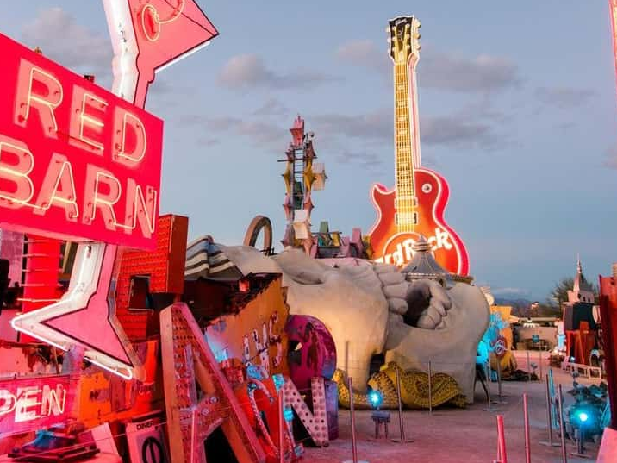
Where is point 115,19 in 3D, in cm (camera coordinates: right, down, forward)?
(-232, -256, 743)

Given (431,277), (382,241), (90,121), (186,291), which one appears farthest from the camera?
(382,241)

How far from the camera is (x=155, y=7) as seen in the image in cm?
801

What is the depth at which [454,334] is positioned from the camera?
22.4 m

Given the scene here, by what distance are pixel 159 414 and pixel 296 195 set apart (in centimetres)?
2896

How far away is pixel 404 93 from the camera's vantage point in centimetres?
5082

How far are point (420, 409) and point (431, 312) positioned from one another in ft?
15.3

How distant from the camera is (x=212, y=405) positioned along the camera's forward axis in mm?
9995

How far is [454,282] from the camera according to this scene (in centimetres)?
2809

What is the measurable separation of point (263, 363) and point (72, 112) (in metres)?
8.70

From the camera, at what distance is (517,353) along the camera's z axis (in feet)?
148

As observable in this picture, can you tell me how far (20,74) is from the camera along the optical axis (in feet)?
17.5

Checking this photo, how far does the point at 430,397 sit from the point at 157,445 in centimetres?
1195

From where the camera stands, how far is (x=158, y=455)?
9.14 meters

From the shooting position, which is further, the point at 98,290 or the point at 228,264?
the point at 228,264

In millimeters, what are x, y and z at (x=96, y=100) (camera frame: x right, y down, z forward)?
(-2179, -1354, 6359)

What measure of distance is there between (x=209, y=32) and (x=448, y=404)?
49.5 ft

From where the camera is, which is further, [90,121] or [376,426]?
[376,426]

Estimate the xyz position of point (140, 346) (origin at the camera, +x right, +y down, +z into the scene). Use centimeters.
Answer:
(-254, 173, 942)

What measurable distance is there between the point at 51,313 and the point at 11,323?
416 millimetres

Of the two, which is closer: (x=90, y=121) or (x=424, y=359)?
(x=90, y=121)

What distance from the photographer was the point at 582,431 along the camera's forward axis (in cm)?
1361

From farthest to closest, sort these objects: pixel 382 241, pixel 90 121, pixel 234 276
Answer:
pixel 382 241 → pixel 234 276 → pixel 90 121
